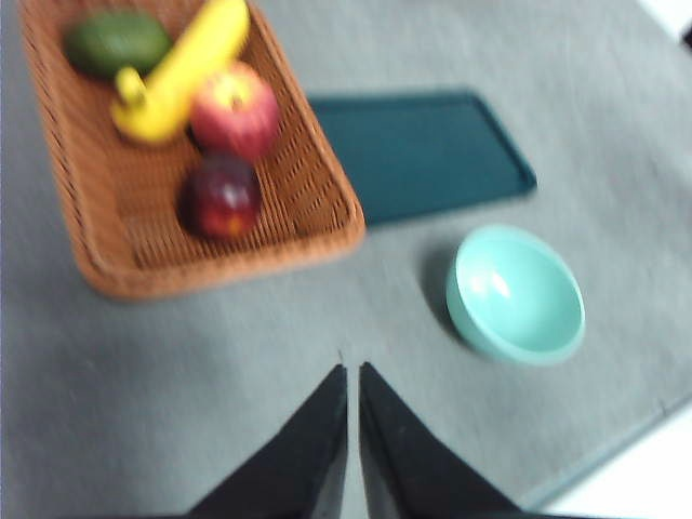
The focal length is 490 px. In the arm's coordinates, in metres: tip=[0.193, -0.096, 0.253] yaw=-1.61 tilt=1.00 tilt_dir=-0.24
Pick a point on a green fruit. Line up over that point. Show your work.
Green fruit: at (115, 41)
Going straight down, the gripper lands at: (248, 516)
Gap right in the picture ≈ -0.151 m
Gap up in the picture ≈ 0.321 m
Picture right, in the arm's axes = (cos(yaw), sin(yaw)) = (cos(-1.61), sin(-1.61)) = (-0.039, -0.999)
Picture up, in the arm's axes = (-sin(yaw), cos(yaw)) = (0.999, -0.039)
Move = gap right × picture right + gap up × picture up = -0.151 × (-0.039, -0.999) + 0.321 × (0.999, -0.039) = (0.327, 0.138) m
Goal = tip + move = (0.193, -0.096) + (0.327, 0.138) = (0.520, 0.042) m
Length of the move = √(0.327² + 0.138²) = 0.355 m
Lined up before the move (within 0.02 m)? 0.355 ≥ 0.02, so no
